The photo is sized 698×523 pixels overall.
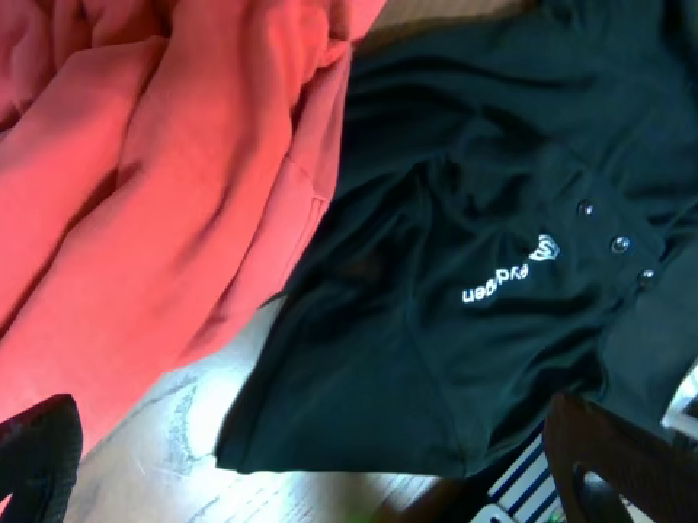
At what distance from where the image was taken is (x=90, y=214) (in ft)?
0.77

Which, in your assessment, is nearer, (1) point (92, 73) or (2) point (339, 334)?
(1) point (92, 73)

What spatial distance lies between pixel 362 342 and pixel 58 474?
23.5cm

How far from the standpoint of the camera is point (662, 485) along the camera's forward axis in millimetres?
69

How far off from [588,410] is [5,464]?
0.10m

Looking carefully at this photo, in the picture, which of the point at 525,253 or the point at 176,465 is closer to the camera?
the point at 176,465

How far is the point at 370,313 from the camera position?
308 mm

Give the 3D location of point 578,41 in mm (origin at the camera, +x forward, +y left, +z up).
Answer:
(309, -144, 139)

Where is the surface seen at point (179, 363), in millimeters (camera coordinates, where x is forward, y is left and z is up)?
(270, 100, -60)

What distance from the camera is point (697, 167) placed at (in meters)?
0.34

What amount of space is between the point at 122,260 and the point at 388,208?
0.16 m

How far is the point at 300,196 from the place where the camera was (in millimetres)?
254

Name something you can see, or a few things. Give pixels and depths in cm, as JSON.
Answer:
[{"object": "small white logo", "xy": [515, 272], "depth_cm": 32.4}]

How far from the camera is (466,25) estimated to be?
0.29 m

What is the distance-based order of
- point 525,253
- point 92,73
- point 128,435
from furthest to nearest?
point 525,253 → point 128,435 → point 92,73

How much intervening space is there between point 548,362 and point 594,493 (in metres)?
0.28

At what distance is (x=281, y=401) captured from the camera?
29.8 centimetres

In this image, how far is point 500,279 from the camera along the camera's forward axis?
0.32 metres
